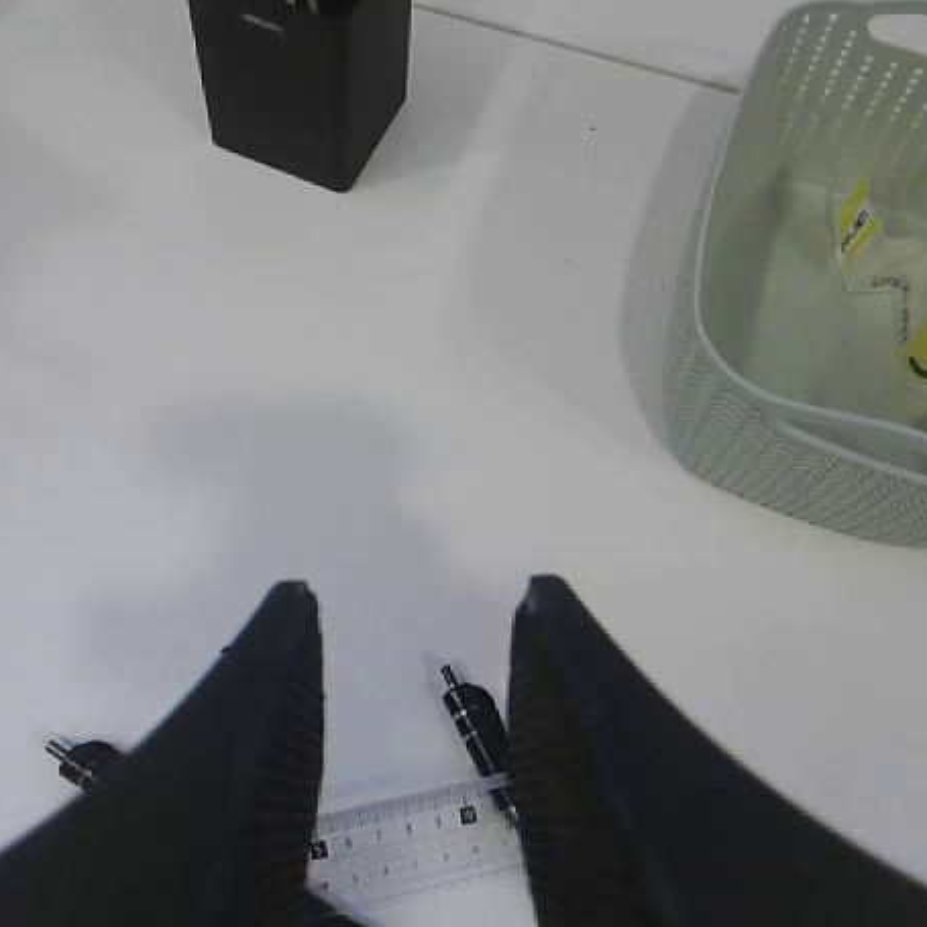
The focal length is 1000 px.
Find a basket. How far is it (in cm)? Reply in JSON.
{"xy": [683, 357], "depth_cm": 36.2}
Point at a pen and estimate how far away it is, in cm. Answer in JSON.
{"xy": [477, 720], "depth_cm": 34.8}
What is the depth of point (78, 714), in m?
0.353
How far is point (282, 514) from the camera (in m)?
0.393
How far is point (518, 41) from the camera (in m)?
0.531
